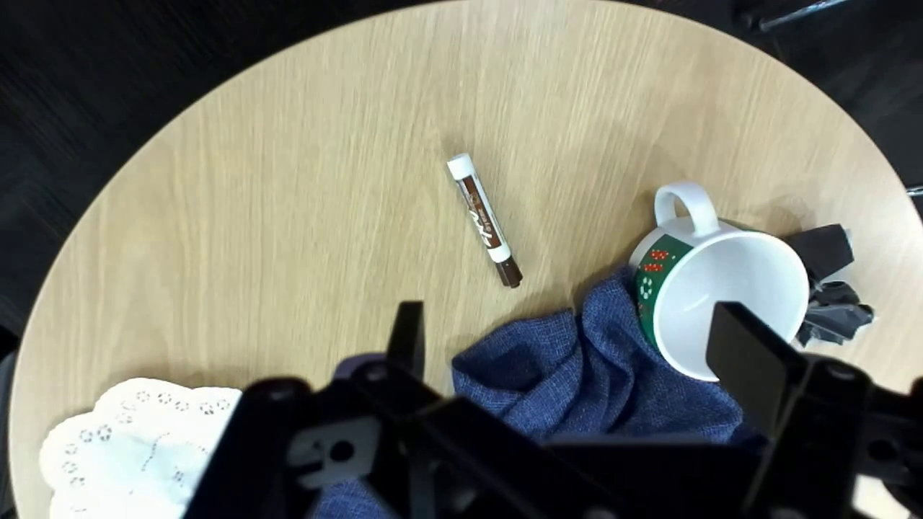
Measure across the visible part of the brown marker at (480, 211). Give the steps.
Real size ≈ 11.8 cm
Edge pixels: (456, 156), (514, 288)
Size in pixels = √((514 - 456)² + (288 - 156)²) = 144 px
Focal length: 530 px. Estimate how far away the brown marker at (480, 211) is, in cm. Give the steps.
Depth = focal length · real size / size in pixels = 530 · 11.8 / 144 = 43.4 cm
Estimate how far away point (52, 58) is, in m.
0.993
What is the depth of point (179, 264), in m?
0.414
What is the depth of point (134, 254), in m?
0.407
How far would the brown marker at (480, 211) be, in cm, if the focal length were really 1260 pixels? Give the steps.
Depth = focal length · real size / size in pixels = 1260 · 11.8 / 144 = 103.2 cm
